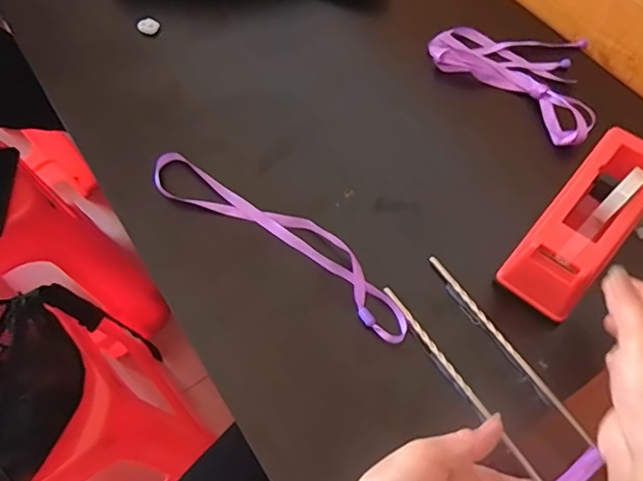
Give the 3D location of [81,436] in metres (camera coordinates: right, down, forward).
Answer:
(-0.300, 0.244, 0.678)

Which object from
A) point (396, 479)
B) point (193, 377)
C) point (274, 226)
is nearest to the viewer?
point (396, 479)

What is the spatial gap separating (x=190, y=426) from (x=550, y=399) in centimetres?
69.5

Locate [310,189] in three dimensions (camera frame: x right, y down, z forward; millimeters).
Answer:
(-11, -50, 526)

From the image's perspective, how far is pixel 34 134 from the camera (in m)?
1.28

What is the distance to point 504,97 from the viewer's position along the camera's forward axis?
1.840 ft

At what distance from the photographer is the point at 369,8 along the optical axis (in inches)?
24.15

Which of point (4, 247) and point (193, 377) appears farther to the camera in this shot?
point (193, 377)

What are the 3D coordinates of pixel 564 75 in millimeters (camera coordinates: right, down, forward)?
(258, -175, 576)

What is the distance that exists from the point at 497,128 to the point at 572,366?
0.838 ft

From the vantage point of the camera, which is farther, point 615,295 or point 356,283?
point 356,283

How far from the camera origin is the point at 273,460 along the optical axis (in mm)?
463

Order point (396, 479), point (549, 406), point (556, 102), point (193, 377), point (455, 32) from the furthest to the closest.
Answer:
point (193, 377) > point (455, 32) > point (556, 102) > point (549, 406) > point (396, 479)

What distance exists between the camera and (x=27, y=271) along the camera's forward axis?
0.90 meters

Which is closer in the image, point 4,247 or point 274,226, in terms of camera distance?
point 274,226

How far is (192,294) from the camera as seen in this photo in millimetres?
496

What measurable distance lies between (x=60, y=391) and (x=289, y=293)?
0.39m

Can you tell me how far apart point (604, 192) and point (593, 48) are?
10.52 inches

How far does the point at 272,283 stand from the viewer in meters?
0.49

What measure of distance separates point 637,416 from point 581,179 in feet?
0.67

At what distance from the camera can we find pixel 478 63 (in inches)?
22.14

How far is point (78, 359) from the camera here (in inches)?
27.88

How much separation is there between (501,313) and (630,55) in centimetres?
32.5
